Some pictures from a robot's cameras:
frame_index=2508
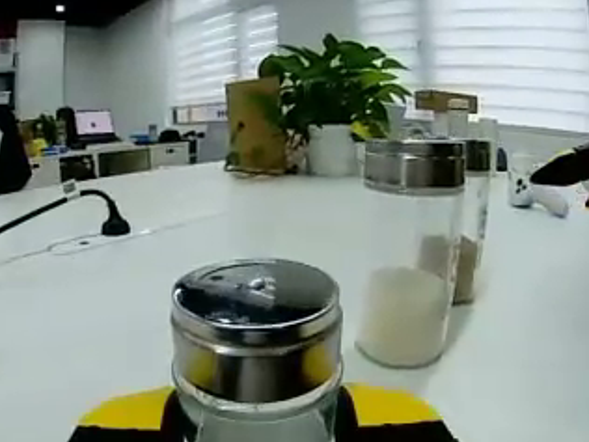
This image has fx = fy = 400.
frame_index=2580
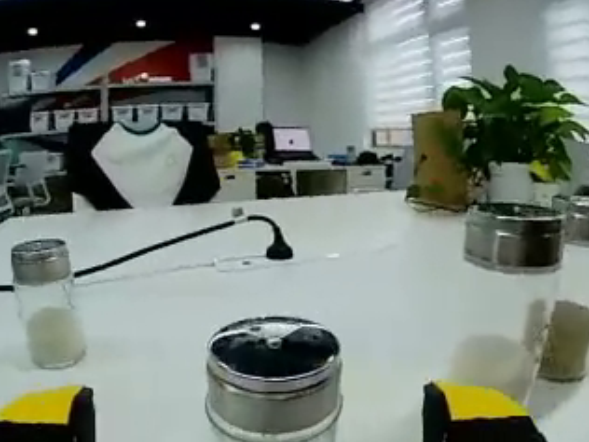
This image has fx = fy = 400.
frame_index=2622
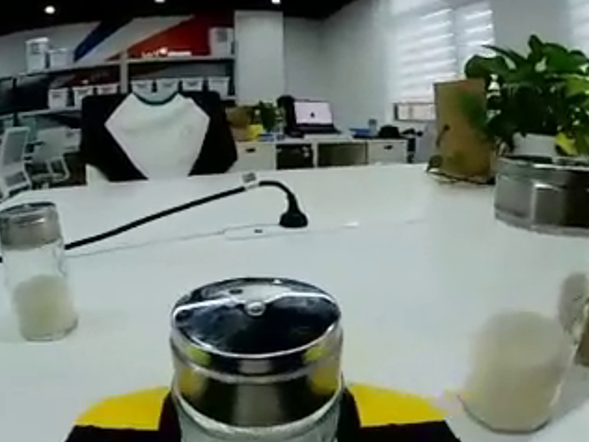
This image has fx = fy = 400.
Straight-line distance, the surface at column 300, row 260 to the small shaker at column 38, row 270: 24 cm.
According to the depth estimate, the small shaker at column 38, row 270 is 21 cm from the camera.
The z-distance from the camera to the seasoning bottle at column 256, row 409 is 8 cm.
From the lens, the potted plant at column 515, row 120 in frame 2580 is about 76 cm away.
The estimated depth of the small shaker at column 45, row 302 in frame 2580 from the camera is 22 cm.
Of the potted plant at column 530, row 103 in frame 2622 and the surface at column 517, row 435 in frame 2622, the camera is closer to the surface at column 517, row 435 in frame 2622.
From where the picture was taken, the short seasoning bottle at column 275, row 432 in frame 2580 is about 10 cm away.
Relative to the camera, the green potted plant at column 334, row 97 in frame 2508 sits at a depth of 89 cm.
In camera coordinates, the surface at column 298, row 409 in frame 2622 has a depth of 9 cm.
